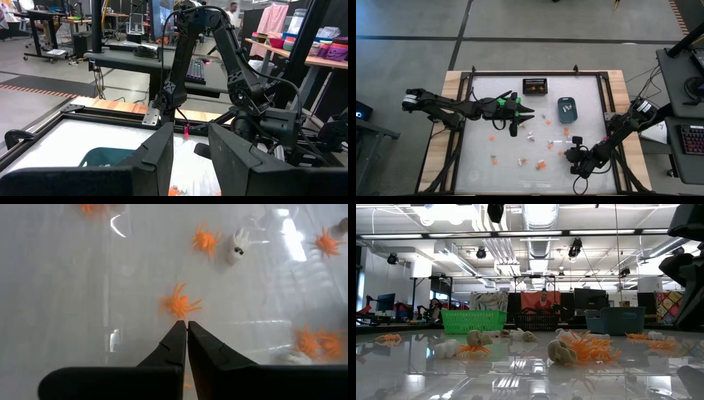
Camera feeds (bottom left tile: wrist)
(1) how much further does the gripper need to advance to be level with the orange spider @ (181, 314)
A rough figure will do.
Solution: 1 inch.
